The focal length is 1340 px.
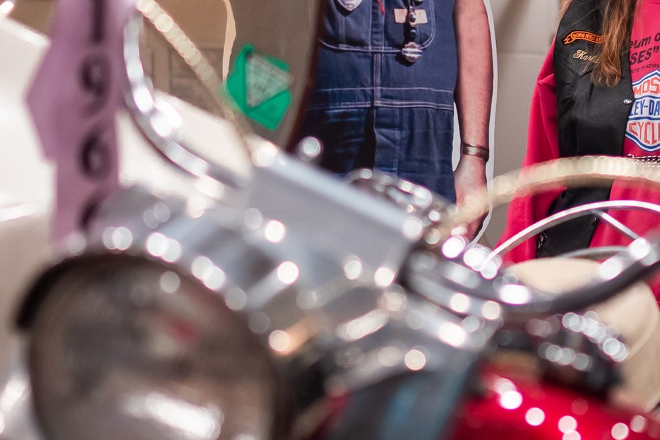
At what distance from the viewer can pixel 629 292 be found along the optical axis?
3.34 feet

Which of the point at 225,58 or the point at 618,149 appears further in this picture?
the point at 618,149

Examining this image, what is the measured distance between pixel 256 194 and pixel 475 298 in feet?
0.38

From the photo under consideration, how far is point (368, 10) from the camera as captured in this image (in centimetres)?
338

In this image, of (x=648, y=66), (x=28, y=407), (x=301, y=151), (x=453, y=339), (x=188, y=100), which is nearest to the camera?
(x=453, y=339)

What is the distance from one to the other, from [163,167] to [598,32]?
188cm

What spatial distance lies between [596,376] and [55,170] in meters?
0.31

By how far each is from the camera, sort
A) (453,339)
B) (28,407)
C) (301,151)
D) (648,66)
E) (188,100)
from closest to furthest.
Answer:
(453,339) < (28,407) < (301,151) < (188,100) < (648,66)

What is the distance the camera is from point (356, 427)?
58 cm

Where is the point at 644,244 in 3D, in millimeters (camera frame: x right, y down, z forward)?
(168, 13, 703)

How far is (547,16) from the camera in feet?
21.7

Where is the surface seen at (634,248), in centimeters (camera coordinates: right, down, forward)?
(18, 2, 76)

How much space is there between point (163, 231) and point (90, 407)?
0.28ft

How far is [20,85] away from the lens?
96cm

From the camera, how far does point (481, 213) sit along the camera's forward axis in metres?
0.84

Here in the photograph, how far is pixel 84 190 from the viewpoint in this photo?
726mm

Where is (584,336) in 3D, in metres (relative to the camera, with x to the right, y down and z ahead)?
(0.14, 0.07, 0.74)

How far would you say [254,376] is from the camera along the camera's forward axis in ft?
1.82

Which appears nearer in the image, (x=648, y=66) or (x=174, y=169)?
(x=174, y=169)

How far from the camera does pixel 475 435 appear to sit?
0.69 meters

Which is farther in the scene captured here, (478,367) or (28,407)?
(28,407)

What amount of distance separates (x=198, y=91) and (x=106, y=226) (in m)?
0.51

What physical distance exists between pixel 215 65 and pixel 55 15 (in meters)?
0.42
